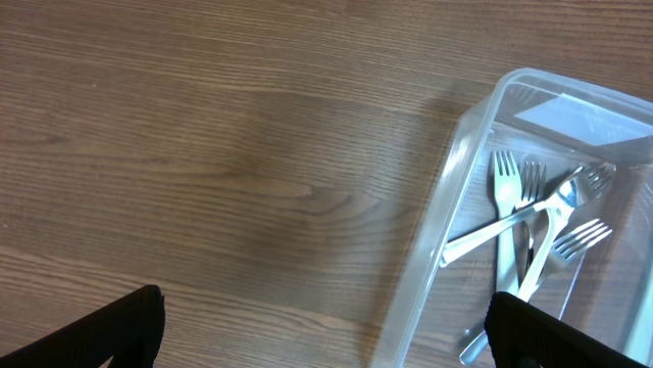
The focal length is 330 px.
The metal fork at <572, 244> lies to the gripper's right.
The distance between the camera and the metal fork at <572, 244> comes out to thirty-two centimetres.
